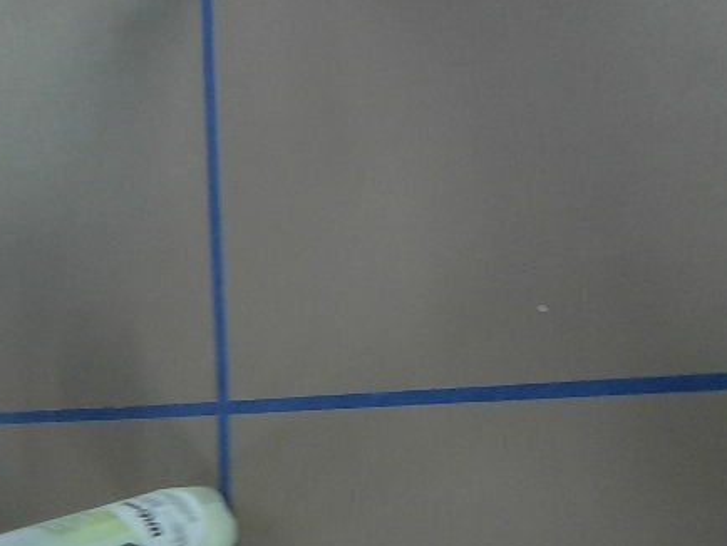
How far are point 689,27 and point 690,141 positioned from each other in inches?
2.61

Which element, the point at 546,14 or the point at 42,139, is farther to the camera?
the point at 42,139

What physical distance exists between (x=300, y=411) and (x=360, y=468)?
0.171 feet

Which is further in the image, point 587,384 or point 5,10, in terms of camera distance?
point 5,10

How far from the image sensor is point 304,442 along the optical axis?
0.48 m

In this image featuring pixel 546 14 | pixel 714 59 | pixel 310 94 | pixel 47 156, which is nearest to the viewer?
pixel 714 59

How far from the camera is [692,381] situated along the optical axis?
417 mm

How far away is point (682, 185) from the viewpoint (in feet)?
1.41

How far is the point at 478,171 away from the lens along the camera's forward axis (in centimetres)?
46.7

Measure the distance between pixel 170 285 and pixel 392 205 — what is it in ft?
0.54

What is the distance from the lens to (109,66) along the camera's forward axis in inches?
22.10

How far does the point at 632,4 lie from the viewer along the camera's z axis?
1.473 feet

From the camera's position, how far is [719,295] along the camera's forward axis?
0.42 metres

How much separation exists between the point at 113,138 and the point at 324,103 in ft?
0.53

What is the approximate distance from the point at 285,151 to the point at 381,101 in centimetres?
7.1

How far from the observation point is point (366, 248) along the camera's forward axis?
0.48 m

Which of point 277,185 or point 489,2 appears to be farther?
point 277,185

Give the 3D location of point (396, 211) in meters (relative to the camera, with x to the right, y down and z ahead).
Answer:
(0.020, -0.038, 0.481)

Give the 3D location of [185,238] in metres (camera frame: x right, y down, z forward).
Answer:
(-0.121, -0.023, 0.526)

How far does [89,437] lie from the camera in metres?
0.53

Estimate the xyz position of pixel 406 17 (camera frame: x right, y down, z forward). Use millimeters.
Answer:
(27, -162, 493)

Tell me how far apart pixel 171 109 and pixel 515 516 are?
0.35 meters

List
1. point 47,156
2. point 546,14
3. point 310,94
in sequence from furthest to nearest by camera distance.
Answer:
point 47,156 → point 310,94 → point 546,14
